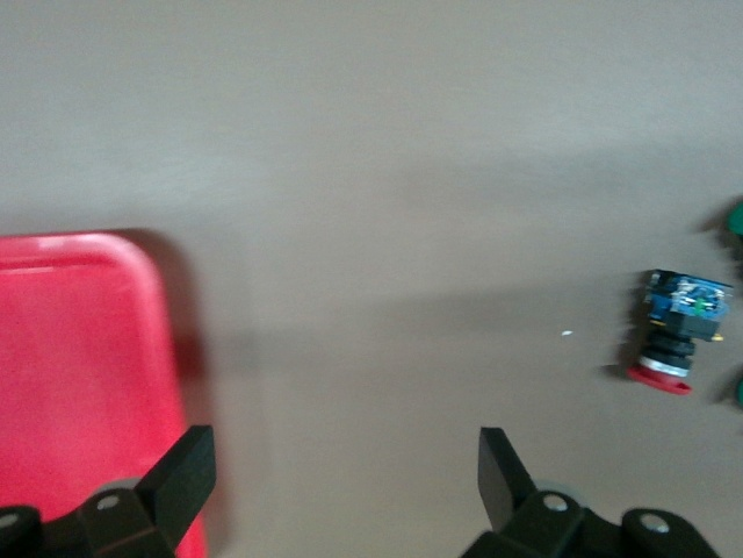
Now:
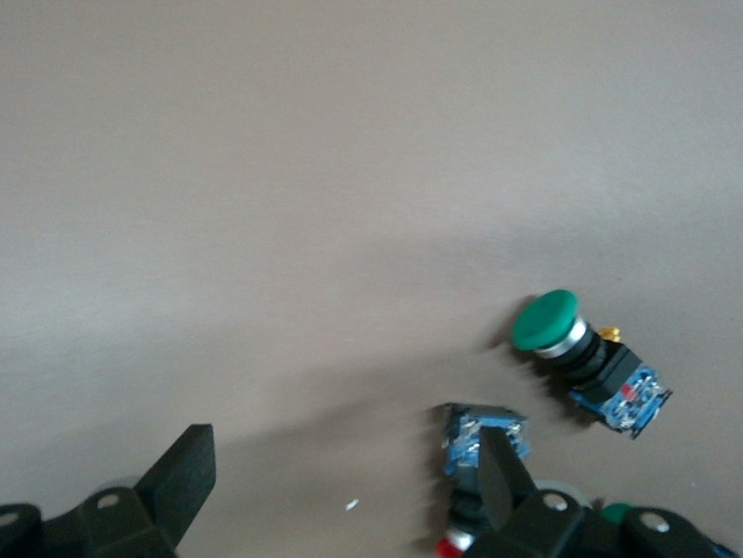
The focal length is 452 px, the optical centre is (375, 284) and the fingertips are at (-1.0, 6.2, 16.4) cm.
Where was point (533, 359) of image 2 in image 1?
[736, 246]
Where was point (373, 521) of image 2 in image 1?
[578, 347]
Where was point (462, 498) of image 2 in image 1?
[664, 336]
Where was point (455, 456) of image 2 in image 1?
[668, 305]
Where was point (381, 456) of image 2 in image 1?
[596, 301]
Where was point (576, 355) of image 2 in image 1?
out of view
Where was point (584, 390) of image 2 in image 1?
out of view
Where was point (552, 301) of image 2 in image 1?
out of view
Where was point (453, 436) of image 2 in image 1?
[664, 292]
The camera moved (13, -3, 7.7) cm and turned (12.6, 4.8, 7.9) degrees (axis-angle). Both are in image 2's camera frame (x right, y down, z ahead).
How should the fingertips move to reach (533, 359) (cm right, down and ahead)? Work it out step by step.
Match in image 1: (736, 246)
Lens distortion: small
With the camera's turn undone = (736, 246) rotated by (-12.6, -4.8, -7.9) degrees = (675, 301)
Disparity in x = 675 - 533 = 142 px
Pixels from centre = 675 - 375 = 300 px
Depth = (focal length * move right - pixels from centre * move ahead) / disparity = (452 * 13 - 300 * 7.7) / 142 = (5876 - 2310) / 142 = 3566 / 142 = 25.1 cm
Right of the camera = (x - centre x) * depth / focal length = (533 - 375) * 25.1 / 452 = 8.8 cm
Down from the camera = (y - centre y) * depth / focal length = (359 - 284) * 25.1 / 452 = 4.2 cm
Offset = (right, down, depth) - fingertips = (8.8, 4.2, 25.1) - (-1.0, 6.2, 16.4) = (9.8, -2.0, 8.7) cm
If I closed now, would that point be between the fingertips? no
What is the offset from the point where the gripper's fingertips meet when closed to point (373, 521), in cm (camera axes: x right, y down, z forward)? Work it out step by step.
Match in image 1: (578, 347)
Lens distortion: small
With the camera's turn undone = (578, 347) rotated by (-12.6, -4.8, -7.9) degrees = (556, 422)
Disparity in x = 556 - 373 = 183 px
Pixels from centre = 556 - 375 = 181 px
Depth = (focal length * move right - pixels from centre * move ahead) / disparity = (452 * 13 - 181 * 7.7) / 183 = (5876 - 1393.7) / 183 = 4482.3 / 183 = 24.5 cm
Right of the camera ~ -0.1 cm
Down from the camera ~ 13.0 cm
Offset = (right, down, depth) - fingertips = (-0.1, 13.0, 24.5) - (-1.0, 6.2, 16.4) = (0.9, 6.8, 8.1) cm
If I closed now, would that point be between the fingertips? no
